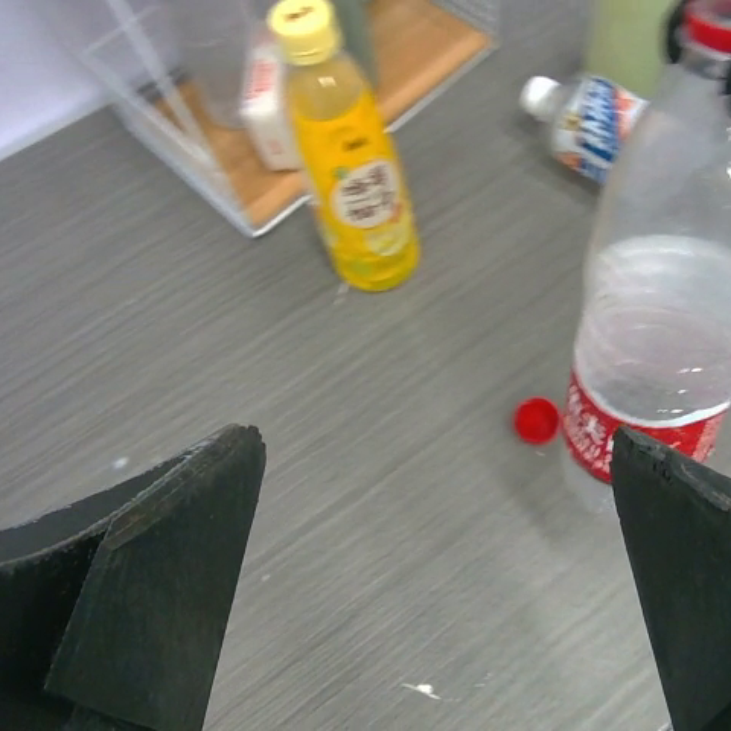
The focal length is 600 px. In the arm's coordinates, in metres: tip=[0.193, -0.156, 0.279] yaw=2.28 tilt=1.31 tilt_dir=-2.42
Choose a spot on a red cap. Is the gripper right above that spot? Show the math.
Red cap: pixel (536, 414)
Where the gripper would land: (468, 565)
Offset right in the image ≈ 0.051 m
Offset up in the image ≈ 0.099 m
Image right, in the arm's axes = (cos(yaw), sin(yaw)) = (cos(2.28), sin(2.28)) = (-0.651, 0.759)
Image up, in the arm's axes = (-sin(yaw), cos(yaw)) = (-0.759, -0.651)
Move = offset right × image right + offset up × image up = 0.051 × (-0.651, 0.759) + 0.099 × (-0.759, -0.651) = (-0.108, -0.026) m
Target = tip + move = (0.193, -0.156) + (-0.108, -0.026) = (0.085, -0.182) m
Length of the move = √((-0.108)² + (-0.026)²) = 0.111 m
Lined up (within 0.02 m)? 0.111 ≥ 0.02, so no
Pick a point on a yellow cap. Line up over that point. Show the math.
Yellow cap: pixel (303, 26)
Where the gripper would land: (468, 565)
Offset right in the image ≈ -0.067 m
Offset up in the image ≈ 0.223 m
Image right, in the arm's axes = (cos(yaw), sin(yaw)) = (cos(2.28), sin(2.28)) = (-0.651, 0.759)
Image up, in the arm's axes = (-sin(yaw), cos(yaw)) = (-0.759, -0.651)
Move = offset right × image right + offset up × image up = -0.067 × (-0.651, 0.759) + 0.223 × (-0.759, -0.651) = (-0.126, -0.196) m
Target = tip + move = (0.193, -0.156) + (-0.126, -0.196) = (0.067, -0.352) m
Length of the move = √((-0.126)² + (-0.196)²) = 0.233 m
Lined up before the move (within 0.02 m)? 0.233 ≥ 0.02, so no
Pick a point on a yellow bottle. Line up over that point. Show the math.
Yellow bottle: pixel (354, 174)
Where the gripper would land: (468, 565)
Offset right in the image ≈ -0.059 m
Offset up in the image ≈ 0.209 m
Image right, in the arm's axes = (cos(yaw), sin(yaw)) = (cos(2.28), sin(2.28)) = (-0.651, 0.759)
Image up, in the arm's axes = (-sin(yaw), cos(yaw)) = (-0.759, -0.651)
Move = offset right × image right + offset up × image up = -0.059 × (-0.651, 0.759) + 0.209 × (-0.759, -0.651) = (-0.120, -0.181) m
Target = tip + move = (0.193, -0.156) + (-0.120, -0.181) = (0.073, -0.337) m
Length of the move = √((-0.120)² + (-0.181)²) = 0.217 m
Lined up before the move (within 0.02 m)? 0.217 ≥ 0.02, so no
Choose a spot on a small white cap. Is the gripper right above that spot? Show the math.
Small white cap: pixel (533, 99)
Where the gripper would land: (468, 565)
Offset right in the image ≈ 0.064 m
Offset up in the image ≈ 0.360 m
Image right, in the arm's axes = (cos(yaw), sin(yaw)) = (cos(2.28), sin(2.28)) = (-0.651, 0.759)
Image up, in the arm's axes = (-sin(yaw), cos(yaw)) = (-0.759, -0.651)
Move = offset right × image right + offset up × image up = 0.064 × (-0.651, 0.759) + 0.360 × (-0.759, -0.651) = (-0.315, -0.186) m
Target = tip + move = (0.193, -0.156) + (-0.315, -0.186) = (-0.122, -0.342) m
Length of the move = √((-0.315)² + (-0.186)²) = 0.366 m
Lined up (within 0.02 m)? 0.366 ≥ 0.02, so no
